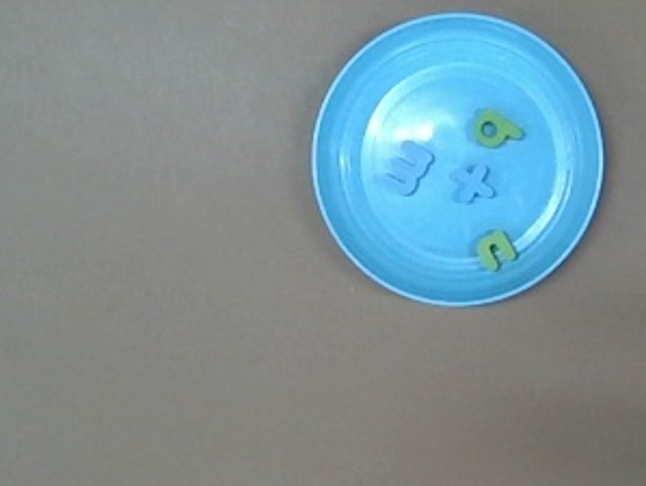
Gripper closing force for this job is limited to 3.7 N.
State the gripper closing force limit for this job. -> The gripper closing force limit is 3.7 N.
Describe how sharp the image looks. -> The image is somewhat soft and grainy, without crisp fine detail.
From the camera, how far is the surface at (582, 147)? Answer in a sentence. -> The surface at (582, 147) sits 559 millimetres from the camera.
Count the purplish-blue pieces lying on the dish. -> There are two purplish-blue pieces.
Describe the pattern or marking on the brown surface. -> Plain, with no bold pattern
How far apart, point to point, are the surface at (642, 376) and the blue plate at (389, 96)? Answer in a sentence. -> The direct distance between the surface at (642, 376) and the blue plate at (389, 96) works out to 272 millimetres.
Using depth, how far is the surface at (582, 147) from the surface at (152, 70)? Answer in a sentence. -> The distance separating the surface at (582, 147) and the surface at (152, 70) is roughly 308 millimetres.
